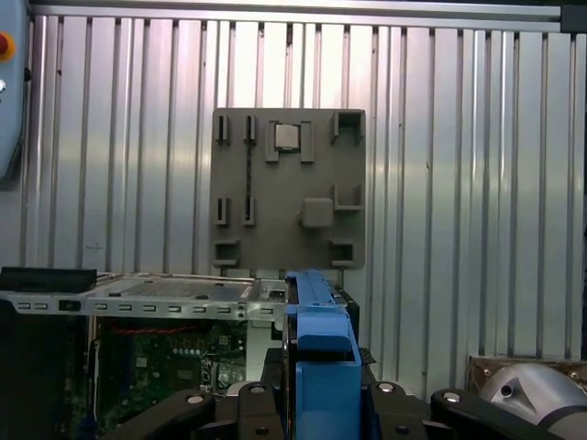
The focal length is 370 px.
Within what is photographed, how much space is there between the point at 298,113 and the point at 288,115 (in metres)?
0.014

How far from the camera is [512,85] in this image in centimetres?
50.5

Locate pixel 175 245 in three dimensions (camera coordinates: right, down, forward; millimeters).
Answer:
(-159, 27, 498)

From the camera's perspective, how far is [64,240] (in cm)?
49.7

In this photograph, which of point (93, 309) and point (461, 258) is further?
point (461, 258)

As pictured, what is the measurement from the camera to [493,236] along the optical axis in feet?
1.641

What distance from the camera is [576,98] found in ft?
1.656

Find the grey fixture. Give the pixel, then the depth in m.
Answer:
[289,188], 0.491 m

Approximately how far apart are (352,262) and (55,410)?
1.392 feet

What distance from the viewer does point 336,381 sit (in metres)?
0.121

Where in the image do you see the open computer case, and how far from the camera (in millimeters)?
(138, 297), 329 millimeters

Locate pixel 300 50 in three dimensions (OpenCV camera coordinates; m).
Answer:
(0.012, -0.244, 0.504)

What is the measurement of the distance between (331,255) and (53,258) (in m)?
0.381

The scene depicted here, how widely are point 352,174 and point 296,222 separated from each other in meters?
0.099

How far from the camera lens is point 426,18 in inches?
19.91

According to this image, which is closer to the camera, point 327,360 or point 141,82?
point 327,360

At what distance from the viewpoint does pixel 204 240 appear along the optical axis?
0.498 m

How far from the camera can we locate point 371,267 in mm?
499
